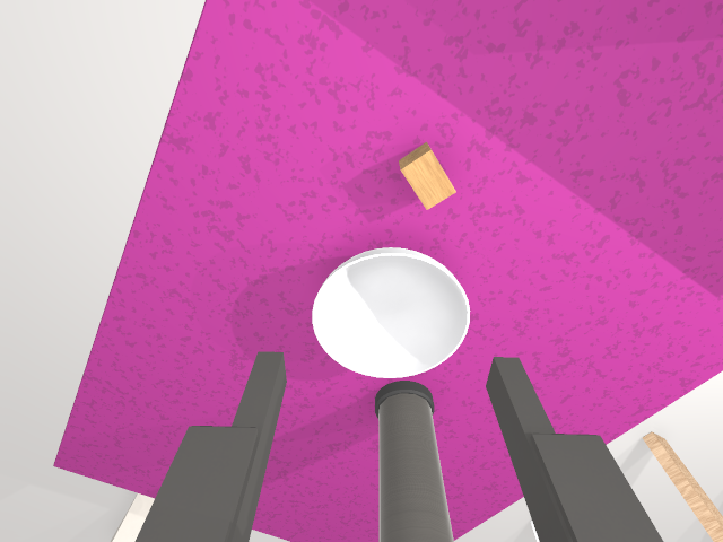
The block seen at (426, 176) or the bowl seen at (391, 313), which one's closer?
the block
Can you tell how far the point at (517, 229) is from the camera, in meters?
0.433 m
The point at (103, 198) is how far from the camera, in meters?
1.119 m
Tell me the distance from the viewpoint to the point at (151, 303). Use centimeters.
50.1 cm
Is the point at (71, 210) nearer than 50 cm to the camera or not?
no
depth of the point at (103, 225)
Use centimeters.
116.4 cm
